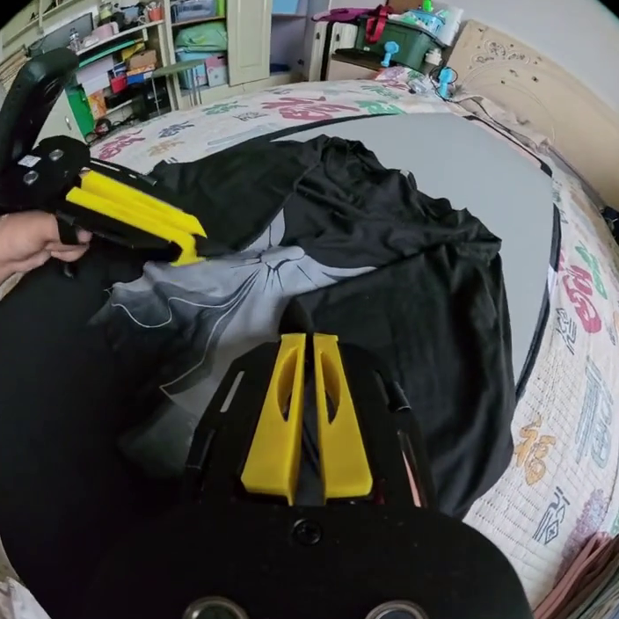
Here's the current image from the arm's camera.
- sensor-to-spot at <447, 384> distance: 8.4in
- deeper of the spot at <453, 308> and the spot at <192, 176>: the spot at <192, 176>
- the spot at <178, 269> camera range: 9.6in
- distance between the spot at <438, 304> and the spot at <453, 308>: 0.8in
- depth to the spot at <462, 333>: 9.3in
